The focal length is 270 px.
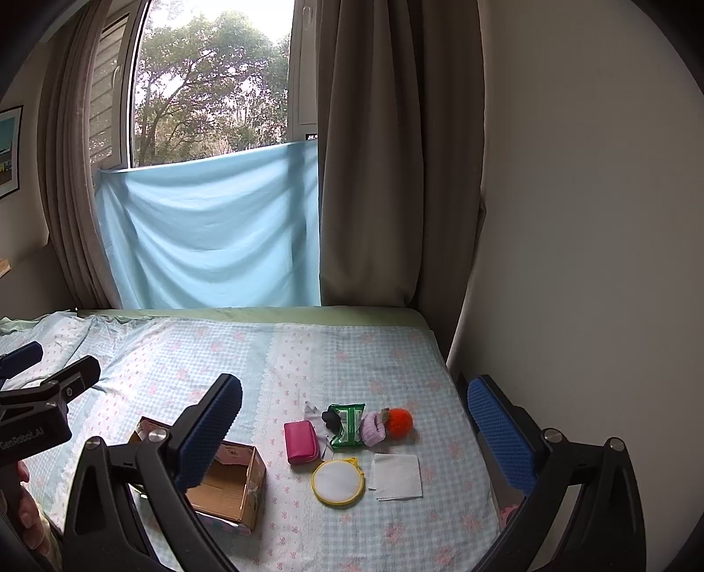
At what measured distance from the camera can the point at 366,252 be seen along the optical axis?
933 millimetres

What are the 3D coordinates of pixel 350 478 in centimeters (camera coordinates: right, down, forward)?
(-0.3, 36.8, 47.5)

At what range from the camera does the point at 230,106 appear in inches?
32.46

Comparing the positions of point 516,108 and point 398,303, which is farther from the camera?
point 398,303

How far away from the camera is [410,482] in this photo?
18.41 inches

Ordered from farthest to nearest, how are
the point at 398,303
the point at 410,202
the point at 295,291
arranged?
1. the point at 295,291
2. the point at 398,303
3. the point at 410,202

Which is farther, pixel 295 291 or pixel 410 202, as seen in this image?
pixel 295 291

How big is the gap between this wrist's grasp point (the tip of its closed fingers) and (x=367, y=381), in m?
0.632

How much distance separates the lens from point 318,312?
3.321ft

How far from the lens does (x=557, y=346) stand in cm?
48.1

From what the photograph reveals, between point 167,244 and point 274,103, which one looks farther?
point 167,244

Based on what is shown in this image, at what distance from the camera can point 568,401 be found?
42.0 centimetres

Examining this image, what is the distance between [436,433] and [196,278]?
122.7 cm

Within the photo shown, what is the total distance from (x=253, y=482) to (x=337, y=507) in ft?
0.571

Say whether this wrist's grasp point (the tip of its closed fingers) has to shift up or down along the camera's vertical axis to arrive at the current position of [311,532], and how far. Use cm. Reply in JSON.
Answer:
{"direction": "down", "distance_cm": 41.0}

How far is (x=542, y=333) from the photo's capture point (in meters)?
0.541

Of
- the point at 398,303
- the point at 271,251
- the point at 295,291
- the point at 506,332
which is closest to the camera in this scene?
the point at 506,332

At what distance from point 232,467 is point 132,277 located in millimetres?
1276

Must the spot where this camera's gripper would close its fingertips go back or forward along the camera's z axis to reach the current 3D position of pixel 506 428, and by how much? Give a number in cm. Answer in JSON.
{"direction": "back", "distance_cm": 5.2}

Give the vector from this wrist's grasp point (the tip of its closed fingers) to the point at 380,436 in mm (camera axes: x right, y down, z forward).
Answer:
(61, 259, 408)

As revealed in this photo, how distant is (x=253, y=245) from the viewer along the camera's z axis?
1.123 m

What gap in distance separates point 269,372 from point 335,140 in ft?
2.401

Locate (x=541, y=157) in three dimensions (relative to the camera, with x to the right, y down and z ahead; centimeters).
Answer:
(46.6, -35.4, 47.2)

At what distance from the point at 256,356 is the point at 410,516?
63.3 centimetres

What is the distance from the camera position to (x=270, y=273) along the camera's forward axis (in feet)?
3.938

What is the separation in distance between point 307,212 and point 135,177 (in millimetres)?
904

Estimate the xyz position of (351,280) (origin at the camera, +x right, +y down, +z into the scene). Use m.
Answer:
(-0.003, -0.076, 1.009)
